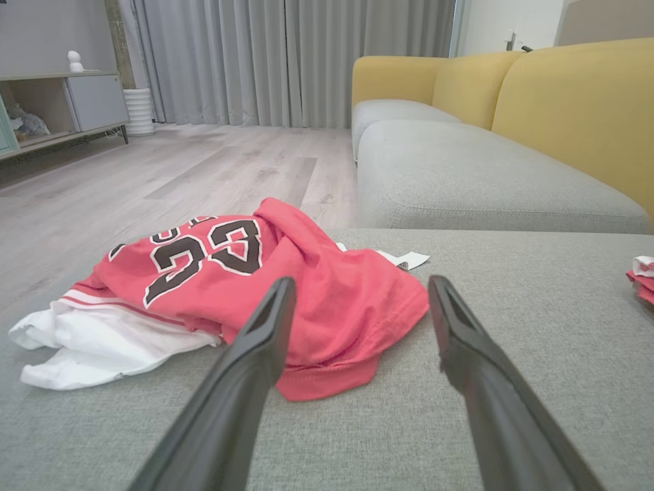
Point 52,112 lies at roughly 214.8 cm from the camera.
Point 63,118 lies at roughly 216.1 cm from the camera.
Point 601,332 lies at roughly 21.9 cm from the camera.
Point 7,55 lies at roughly 205.3 cm from the camera.
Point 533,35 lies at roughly 167.4 cm from the camera.
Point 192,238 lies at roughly 28.8 cm from the camera.
